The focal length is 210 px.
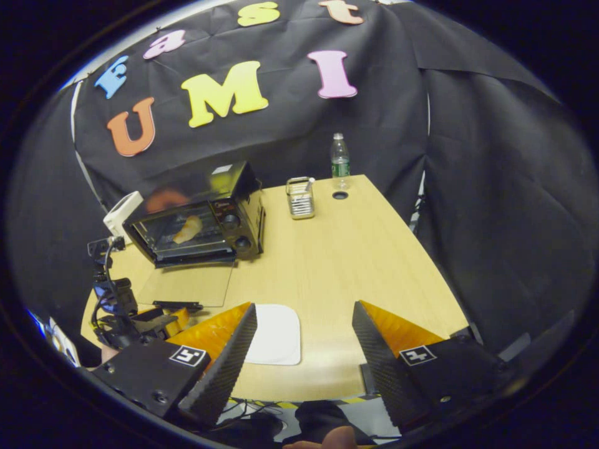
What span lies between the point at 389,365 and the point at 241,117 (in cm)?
88.8

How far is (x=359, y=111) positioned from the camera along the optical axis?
2.306 ft

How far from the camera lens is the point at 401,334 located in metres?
0.084

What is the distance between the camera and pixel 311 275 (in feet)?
1.357

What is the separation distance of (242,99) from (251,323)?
0.857m

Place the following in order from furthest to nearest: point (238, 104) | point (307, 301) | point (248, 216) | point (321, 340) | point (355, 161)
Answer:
point (355, 161)
point (238, 104)
point (248, 216)
point (307, 301)
point (321, 340)

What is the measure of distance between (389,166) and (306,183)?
0.530m

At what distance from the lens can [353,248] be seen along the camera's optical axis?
45.5 cm

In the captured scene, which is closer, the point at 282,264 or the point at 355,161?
the point at 282,264

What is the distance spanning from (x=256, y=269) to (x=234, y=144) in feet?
1.987

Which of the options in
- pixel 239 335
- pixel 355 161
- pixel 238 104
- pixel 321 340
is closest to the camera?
pixel 239 335

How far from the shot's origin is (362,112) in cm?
70.4

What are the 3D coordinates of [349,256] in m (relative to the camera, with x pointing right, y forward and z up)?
(0.112, 0.438, -0.082)

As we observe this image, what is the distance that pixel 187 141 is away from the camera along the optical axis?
27.90 inches

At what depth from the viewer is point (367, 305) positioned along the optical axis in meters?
0.124

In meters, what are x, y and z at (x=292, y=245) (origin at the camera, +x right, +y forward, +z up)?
(-0.018, 0.501, -0.060)

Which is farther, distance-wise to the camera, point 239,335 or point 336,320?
point 336,320

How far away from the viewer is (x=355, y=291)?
36.0cm

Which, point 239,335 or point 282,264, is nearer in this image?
point 239,335

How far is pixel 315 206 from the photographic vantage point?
62.5 centimetres

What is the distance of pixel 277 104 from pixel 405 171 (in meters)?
0.701

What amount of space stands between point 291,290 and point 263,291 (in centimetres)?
5.9

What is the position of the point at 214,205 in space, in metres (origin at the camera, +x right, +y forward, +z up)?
(-0.170, 0.373, 0.044)
